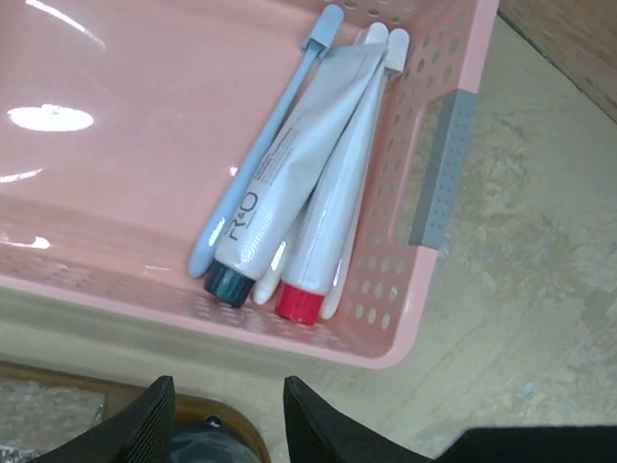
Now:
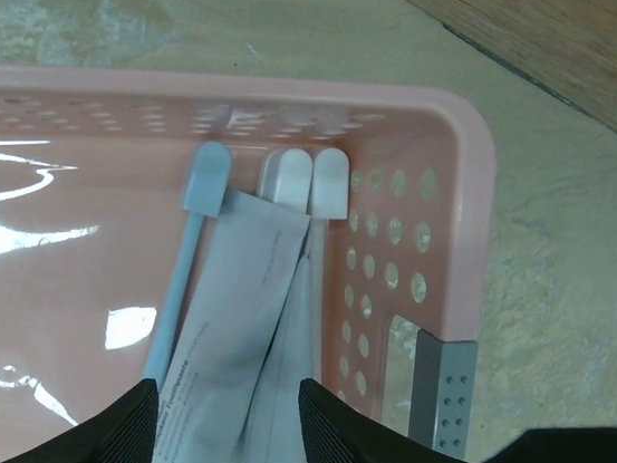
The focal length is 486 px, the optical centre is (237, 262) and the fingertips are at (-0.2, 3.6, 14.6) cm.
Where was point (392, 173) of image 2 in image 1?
[436, 29]
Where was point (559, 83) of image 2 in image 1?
[539, 36]
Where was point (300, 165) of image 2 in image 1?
[381, 32]
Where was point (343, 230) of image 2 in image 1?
[397, 81]
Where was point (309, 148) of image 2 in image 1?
[387, 25]
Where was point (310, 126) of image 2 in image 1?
[390, 4]
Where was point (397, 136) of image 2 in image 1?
[440, 6]
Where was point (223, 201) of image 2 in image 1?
[329, 48]
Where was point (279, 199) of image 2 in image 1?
[367, 43]
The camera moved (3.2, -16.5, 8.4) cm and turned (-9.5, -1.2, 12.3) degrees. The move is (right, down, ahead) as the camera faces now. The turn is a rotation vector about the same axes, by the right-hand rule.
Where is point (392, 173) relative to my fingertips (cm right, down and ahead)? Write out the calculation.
Same point in image 1: (436, 29)
Lens distortion: small
Without the rotation = (436, 29) rotated by (9.5, 1.2, -12.3) degrees = (401, -127)
Disparity in y = -127 - 173 = -300 px
Pixels from centre = -127 - 262 = -389 px
Depth = (focal length * move down - pixels from centre * move ahead) / disparity = (486 * (-16.5) - (-389) * 8.4) / (-300) = (-8019 - (-3267.6)) / (-300) = -4751.4 / (-300) = 15.8 cm
Right of the camera = (x - centre x) * depth / focal length = (392 - 237) * 15.8 / 486 = 5.0 cm
Down from the camera = (y - centre y) * depth / focal length = (173 - 262) * 15.8 / 486 = -2.9 cm
From the fingertips = (right, down, depth) - fingertips = (5.0, -2.9, 15.8) - (-0.2, 3.6, 14.6) = (5.2, -6.5, 1.2) cm
Would closing now pinch that exact spot? no
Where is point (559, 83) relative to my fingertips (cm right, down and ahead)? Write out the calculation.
Same point in image 1: (539, 36)
Lens distortion: small
Without the rotation = (539, 36) rotated by (9.5, 1.2, -12.3) degrees = (517, -146)
Disparity in y = -146 - 83 = -229 px
Pixels from centre = -146 - 262 = -408 px
Depth = (focal length * move down - pixels from centre * move ahead) / disparity = (486 * (-16.5) - (-408) * 8.4) / (-229) = (-8019 - (-3427.2)) / (-229) = -4591.8 / (-229) = 20.1 cm
Right of the camera: about 13.6 cm
Down from the camera: about -7.5 cm
From the fingertips = (right, down, depth) - fingertips = (13.6, -7.5, 20.1) - (-0.2, 3.6, 14.6) = (13.8, -11.1, 5.5) cm
Would closing now pinch that exact spot? no
